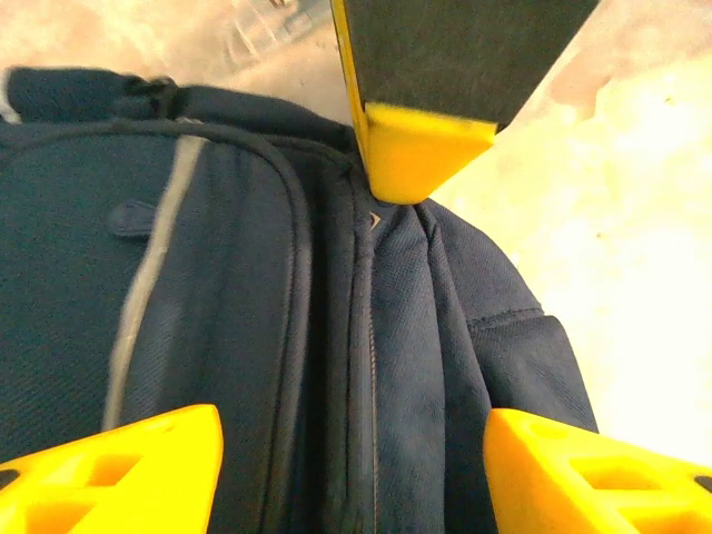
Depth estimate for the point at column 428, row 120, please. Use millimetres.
103 mm

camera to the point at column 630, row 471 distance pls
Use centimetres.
6.9 cm

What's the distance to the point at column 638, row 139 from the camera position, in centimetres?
21.5 cm

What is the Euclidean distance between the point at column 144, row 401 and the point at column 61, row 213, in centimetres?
8.4 cm

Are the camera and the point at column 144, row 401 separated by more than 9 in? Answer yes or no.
No

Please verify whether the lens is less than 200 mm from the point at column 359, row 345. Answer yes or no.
Yes

